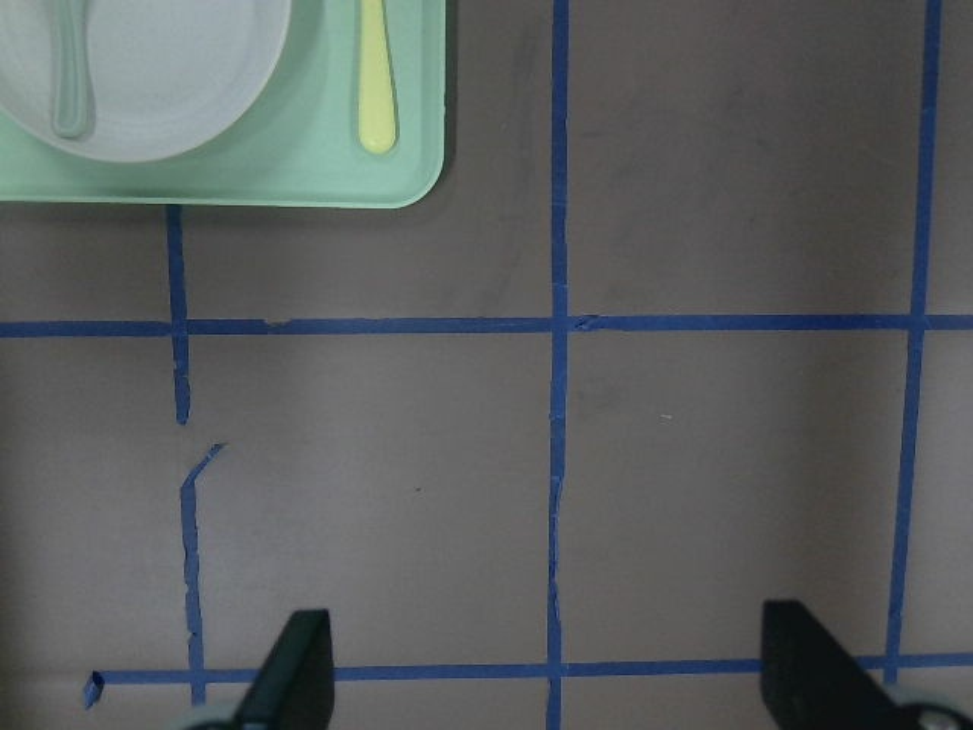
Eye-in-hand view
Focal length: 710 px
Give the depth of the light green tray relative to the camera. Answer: It's roughly 43.9 centimetres from the lens.
